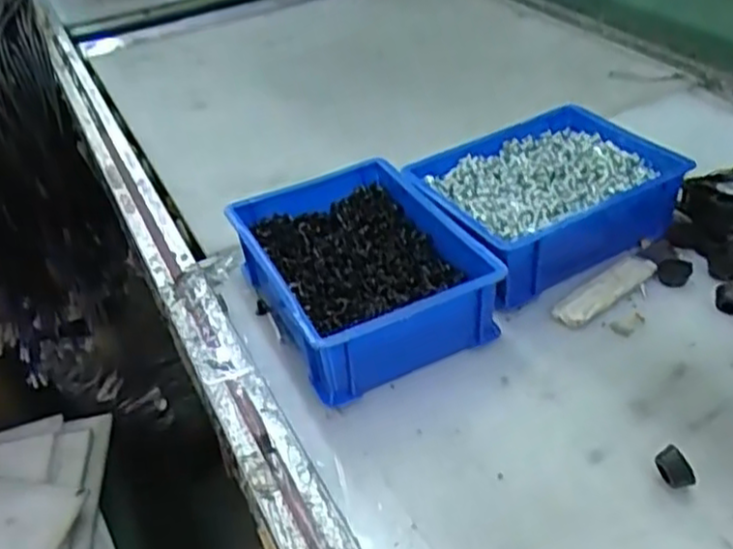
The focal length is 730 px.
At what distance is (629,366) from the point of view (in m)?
0.503

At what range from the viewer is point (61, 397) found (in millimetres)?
1333

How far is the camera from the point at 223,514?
1.303m

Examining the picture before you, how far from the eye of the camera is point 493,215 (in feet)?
1.876

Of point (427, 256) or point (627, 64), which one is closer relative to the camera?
point (427, 256)

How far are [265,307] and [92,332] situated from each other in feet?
2.931

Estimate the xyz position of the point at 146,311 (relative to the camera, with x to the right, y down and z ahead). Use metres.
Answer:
(-0.402, 0.068, 1.325)

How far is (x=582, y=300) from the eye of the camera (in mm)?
548

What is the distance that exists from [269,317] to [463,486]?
0.215 metres

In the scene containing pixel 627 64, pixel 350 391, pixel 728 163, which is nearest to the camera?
pixel 350 391

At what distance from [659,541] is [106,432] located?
1.022m

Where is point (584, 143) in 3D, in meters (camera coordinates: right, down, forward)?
(0.195, -0.117, 0.649)

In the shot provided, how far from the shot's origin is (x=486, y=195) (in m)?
0.601

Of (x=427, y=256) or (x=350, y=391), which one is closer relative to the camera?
(x=350, y=391)

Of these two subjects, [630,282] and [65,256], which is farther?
[65,256]

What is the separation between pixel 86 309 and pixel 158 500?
372 millimetres

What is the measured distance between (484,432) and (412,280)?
12.8 cm

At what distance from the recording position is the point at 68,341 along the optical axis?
129.5 centimetres

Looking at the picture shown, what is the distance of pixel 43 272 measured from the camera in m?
1.177

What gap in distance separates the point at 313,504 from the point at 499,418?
0.435ft

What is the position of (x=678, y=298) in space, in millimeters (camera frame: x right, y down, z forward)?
(238, 18, 553)

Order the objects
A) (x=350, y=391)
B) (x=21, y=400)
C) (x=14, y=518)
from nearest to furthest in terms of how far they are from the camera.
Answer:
(x=350, y=391), (x=14, y=518), (x=21, y=400)

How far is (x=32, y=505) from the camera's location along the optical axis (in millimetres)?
1081
